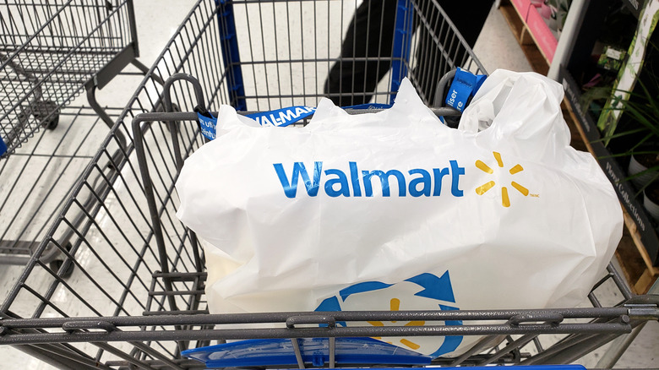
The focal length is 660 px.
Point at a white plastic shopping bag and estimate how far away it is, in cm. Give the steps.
Location: (403, 209)
Edges: (180, 216), (616, 203)
Apparent size = √((616 - 180)² + (216 - 203)²) = 436 px
Real size ≈ 42.0 cm
Depth = focal length · real size / apparent size = 660 · 42.0 / 436 = 63.6 cm
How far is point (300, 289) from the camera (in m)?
0.649
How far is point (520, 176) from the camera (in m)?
0.647
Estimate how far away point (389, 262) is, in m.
0.624
